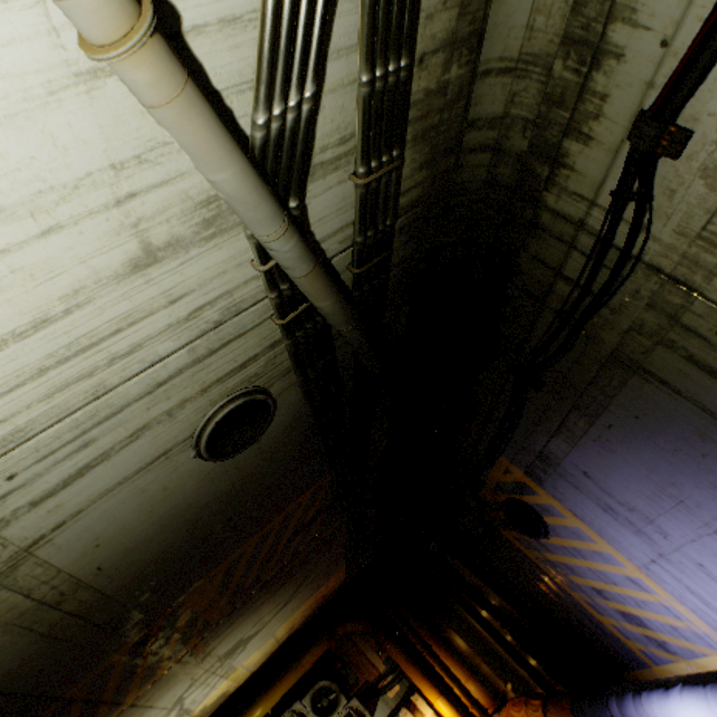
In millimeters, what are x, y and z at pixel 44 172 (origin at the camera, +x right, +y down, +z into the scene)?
(-1356, -797, 2231)

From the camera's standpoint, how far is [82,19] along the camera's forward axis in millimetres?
1817

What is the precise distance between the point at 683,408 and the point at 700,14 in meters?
3.15

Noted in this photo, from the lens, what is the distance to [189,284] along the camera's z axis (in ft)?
10.4

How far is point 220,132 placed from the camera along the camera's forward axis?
2404 mm

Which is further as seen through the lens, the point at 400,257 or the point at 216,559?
the point at 216,559

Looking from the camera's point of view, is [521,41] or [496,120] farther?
[496,120]

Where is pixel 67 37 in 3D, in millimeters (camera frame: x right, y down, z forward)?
(-1120, -1231, 2015)

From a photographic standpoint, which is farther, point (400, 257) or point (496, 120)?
point (400, 257)

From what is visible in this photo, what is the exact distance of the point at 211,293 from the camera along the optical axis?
3.35 metres

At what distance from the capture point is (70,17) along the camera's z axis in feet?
6.01

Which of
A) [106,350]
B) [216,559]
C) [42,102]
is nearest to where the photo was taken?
[42,102]

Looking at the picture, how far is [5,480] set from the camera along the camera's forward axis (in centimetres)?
307

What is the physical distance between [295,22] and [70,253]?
157 cm

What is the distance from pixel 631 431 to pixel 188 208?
484 cm

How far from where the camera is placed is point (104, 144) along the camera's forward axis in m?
2.34

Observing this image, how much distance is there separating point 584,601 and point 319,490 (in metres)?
4.79

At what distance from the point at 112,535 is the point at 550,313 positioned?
468 centimetres

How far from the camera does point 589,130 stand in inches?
155

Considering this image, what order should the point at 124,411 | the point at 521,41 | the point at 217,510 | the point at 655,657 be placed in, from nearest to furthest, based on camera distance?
the point at 124,411 < the point at 521,41 < the point at 217,510 < the point at 655,657

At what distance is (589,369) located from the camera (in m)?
5.20

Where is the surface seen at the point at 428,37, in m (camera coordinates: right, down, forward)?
(0.47, -2.10, 3.37)

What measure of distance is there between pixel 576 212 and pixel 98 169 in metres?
3.74
